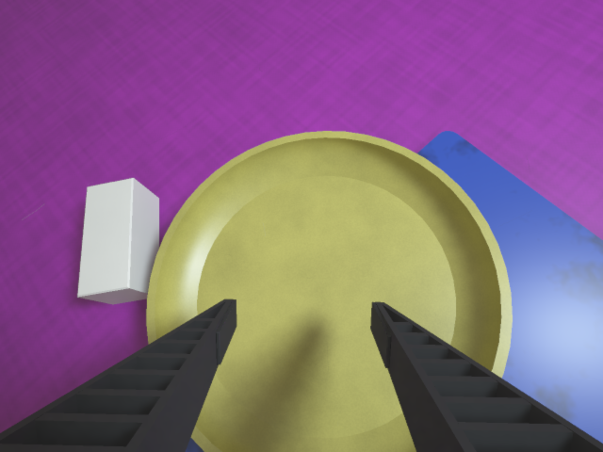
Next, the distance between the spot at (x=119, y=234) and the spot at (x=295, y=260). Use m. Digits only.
0.10

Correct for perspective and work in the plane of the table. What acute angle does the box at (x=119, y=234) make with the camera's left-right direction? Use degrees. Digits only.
82

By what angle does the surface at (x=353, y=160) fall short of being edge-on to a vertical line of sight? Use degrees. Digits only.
47

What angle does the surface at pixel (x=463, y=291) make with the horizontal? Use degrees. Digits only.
33

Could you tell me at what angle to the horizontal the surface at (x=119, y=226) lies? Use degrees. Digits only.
0

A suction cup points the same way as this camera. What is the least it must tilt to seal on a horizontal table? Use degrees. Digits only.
21

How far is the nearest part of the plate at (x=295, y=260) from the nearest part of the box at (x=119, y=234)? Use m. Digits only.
0.01

